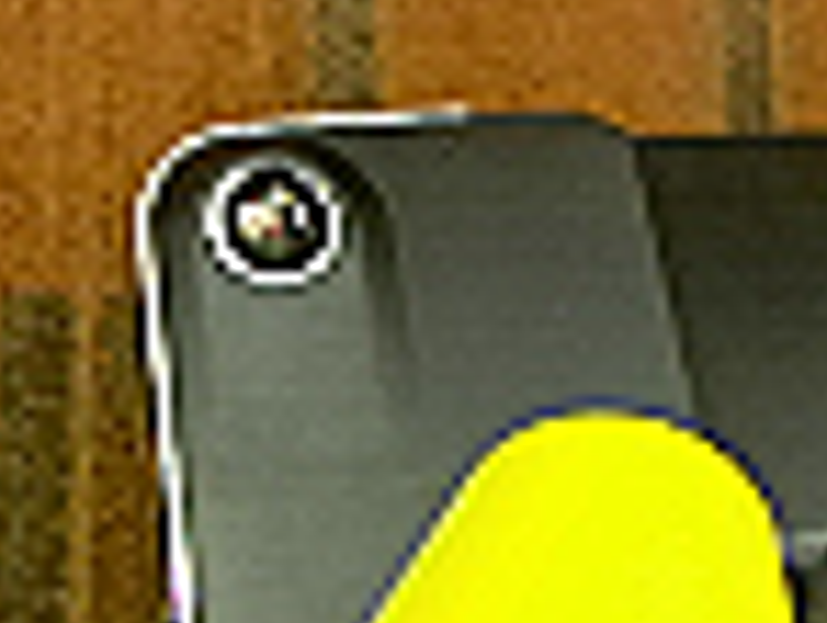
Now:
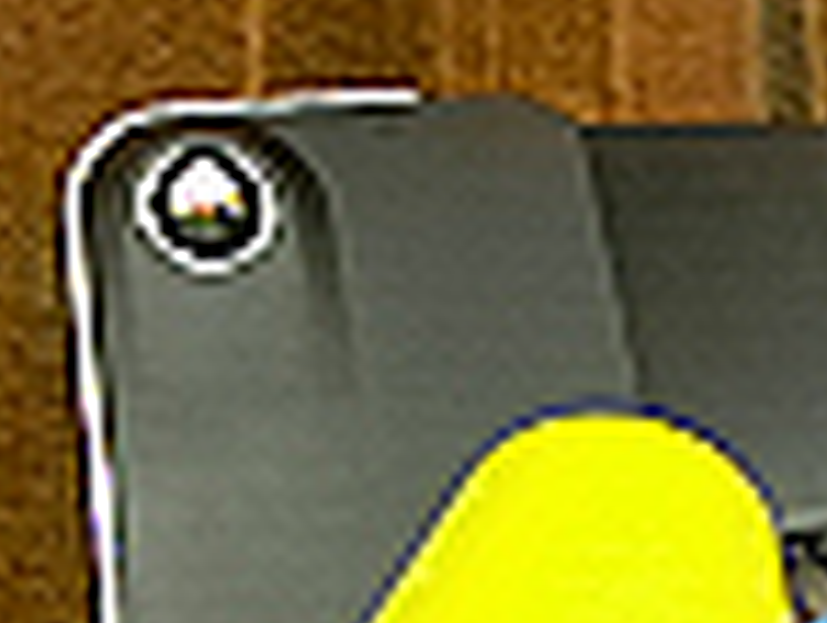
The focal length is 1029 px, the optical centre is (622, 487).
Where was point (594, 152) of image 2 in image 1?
[644, 163]
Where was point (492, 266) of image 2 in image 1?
[549, 279]
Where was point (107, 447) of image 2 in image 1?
[180, 459]
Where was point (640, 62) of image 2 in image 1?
[679, 64]
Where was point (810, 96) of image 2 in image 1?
out of view
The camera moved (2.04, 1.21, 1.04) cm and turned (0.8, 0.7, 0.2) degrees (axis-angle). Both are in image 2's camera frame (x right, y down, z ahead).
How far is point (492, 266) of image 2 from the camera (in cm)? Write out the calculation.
Match in image 1: (549, 279)
Lens distortion: small
Corrected for the turn = (549, 279) rotated by (-0.8, -0.7, -0.2) degrees = (536, 294)
Shift in x = 536 - 492 = 44 px
Pixels from centre = 536 - 622 = -86 px
Depth = (focal length · move right - pixels from centre · move ahead) / shift = (1029 · 2.04 - (-86) · 1.04) / 44 = (2099.16 - (-89.44)) / 44 = 2188.6 / 44 = 49.7 cm
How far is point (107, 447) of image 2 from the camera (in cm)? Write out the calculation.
Match in image 1: (180, 459)
Lens distortion: small
Corrected for the turn = (180, 459) rotated by (-0.8, -0.7, -0.2) degrees = (165, 475)
Shift in x = 165 - 107 = 58 px
Pixels from centre = 165 - 622 = -457 px
Depth = (focal length · move right - pixels from centre · move ahead) / shift = (1029 · 2.04 - (-457) · 1.04) / 58 = (2099.16 - (-475.28)) / 58 = 2574.44 / 58 = 44.4 cm
